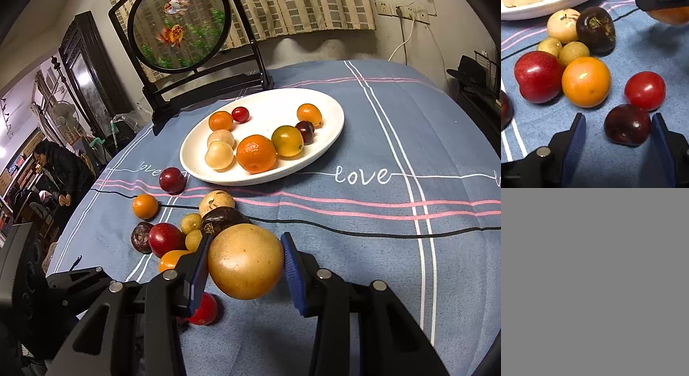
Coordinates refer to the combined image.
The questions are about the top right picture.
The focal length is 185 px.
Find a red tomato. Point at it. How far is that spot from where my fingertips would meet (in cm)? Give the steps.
Where the fingertips would meet: at (617, 118), depth ≈ 13.1 cm
Red tomato: at (644, 90), depth ≈ 13.1 cm
Ahead = object depth - fingertip depth = 13.1 - 13.1 = 0.0 cm
Right of the fingertips ≈ 2.0 cm
Down from the fingertips ≈ -2.0 cm
Straight-line distance = sqrt(ahead^2 + right^2 + down^2) = sqrt(0.0^2 + 2.0^2 + (-2.0)^2) = 2.8 cm
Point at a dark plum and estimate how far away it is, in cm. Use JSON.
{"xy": [626, 124], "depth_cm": 11.1}
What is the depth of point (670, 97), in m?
0.150
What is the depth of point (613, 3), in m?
0.235
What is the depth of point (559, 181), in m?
0.060
